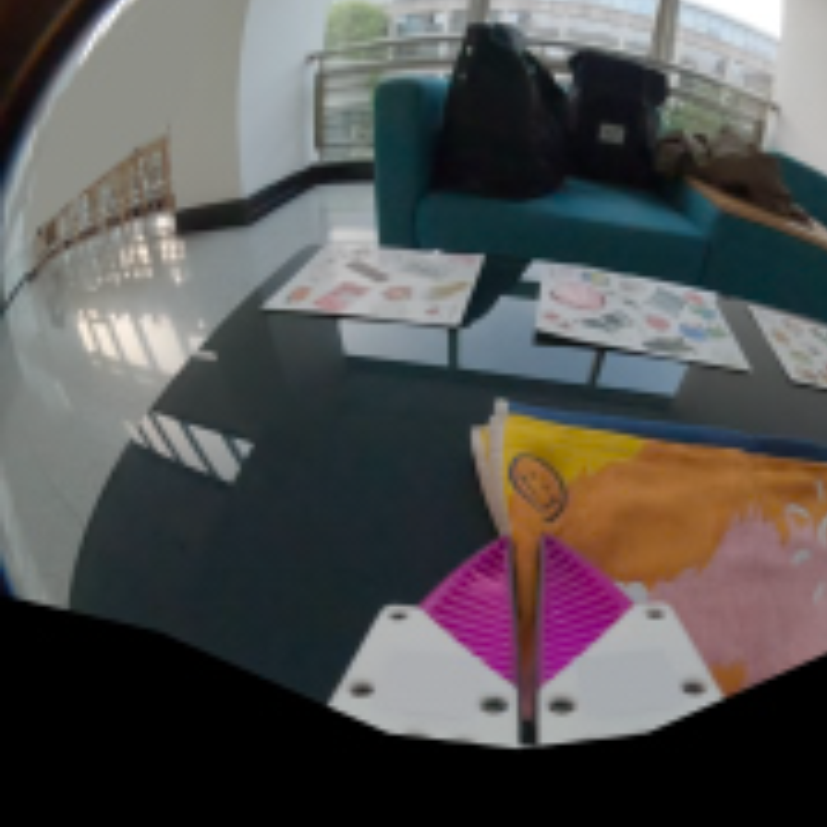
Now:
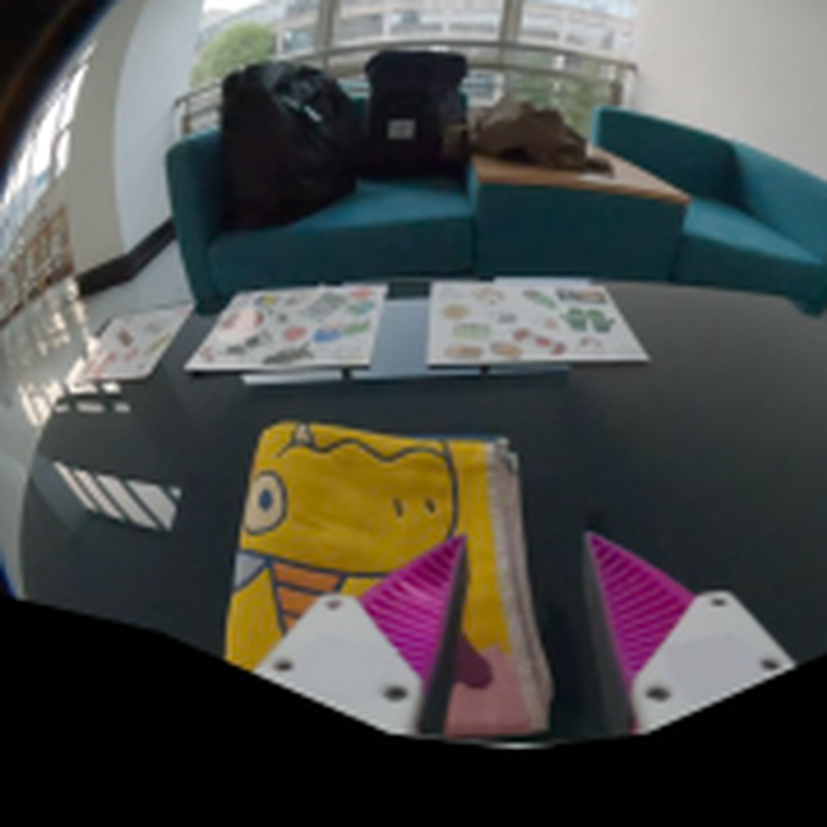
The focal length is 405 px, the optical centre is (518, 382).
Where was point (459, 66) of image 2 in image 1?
[661, 84]
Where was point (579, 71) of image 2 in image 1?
[726, 103]
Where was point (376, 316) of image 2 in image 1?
[724, 324]
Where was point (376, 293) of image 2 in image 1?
[707, 300]
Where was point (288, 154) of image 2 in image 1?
[529, 130]
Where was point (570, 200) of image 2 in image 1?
[788, 245]
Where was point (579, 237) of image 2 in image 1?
[788, 279]
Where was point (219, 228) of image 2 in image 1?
[429, 186]
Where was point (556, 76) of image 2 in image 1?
[705, 104]
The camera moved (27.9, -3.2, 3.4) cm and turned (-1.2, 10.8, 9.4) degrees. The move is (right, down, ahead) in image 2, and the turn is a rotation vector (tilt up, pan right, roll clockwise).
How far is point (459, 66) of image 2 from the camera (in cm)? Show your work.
Match in image 1: (661, 84)
Lens distortion: too large to triangulate
Depth: about 91.5 cm
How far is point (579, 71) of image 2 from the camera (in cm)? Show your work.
Match in image 1: (726, 103)
Lens distortion: too large to triangulate
Depth: about 203.2 cm
